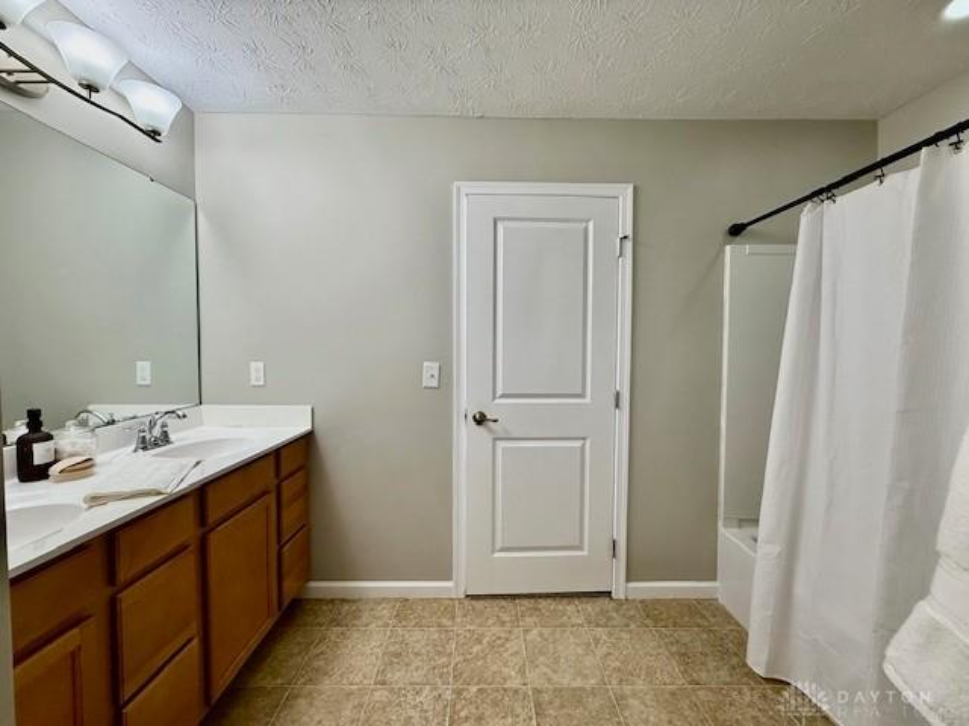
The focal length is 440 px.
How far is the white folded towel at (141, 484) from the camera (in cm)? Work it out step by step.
Endpoints: (83, 501), (200, 461)
Physical span ≈ 36.6 cm
Apparent span = √((200 − 83)² + (501 − 461)²) = 124 px
Depth = focal length × physical span / apparent span = 440 × 36.6 / 124 = 129.9 cm
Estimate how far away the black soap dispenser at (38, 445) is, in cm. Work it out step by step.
Endpoints: (34, 407), (37, 481)
Physical span ≈ 22.5 cm
Apparent span = √((37 − 34)² + (481 − 407)²) = 74 px
Depth = focal length × physical span / apparent span = 440 × 22.5 / 74 = 133.8 cm
